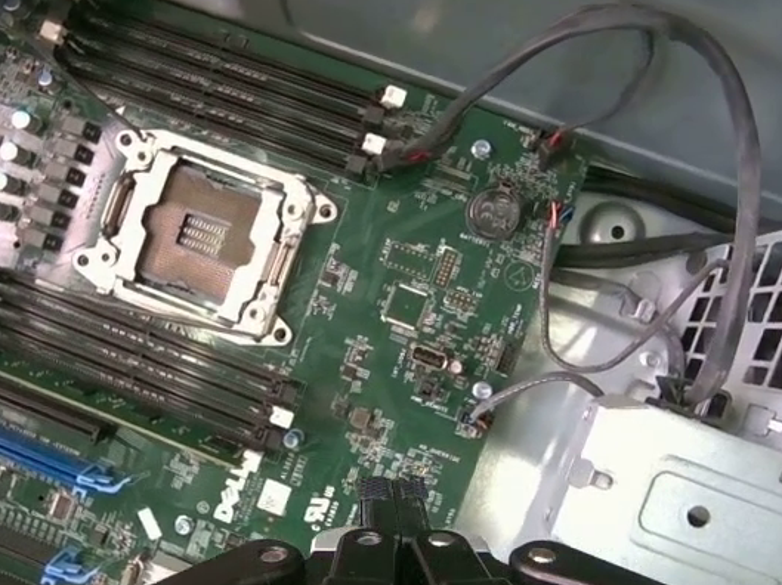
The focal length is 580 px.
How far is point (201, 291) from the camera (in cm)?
25.0
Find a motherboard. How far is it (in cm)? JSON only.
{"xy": [175, 322], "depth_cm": 25.2}
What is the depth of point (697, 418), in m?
0.18
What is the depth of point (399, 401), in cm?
24.7
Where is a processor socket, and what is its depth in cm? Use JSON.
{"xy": [204, 223], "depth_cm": 25.1}
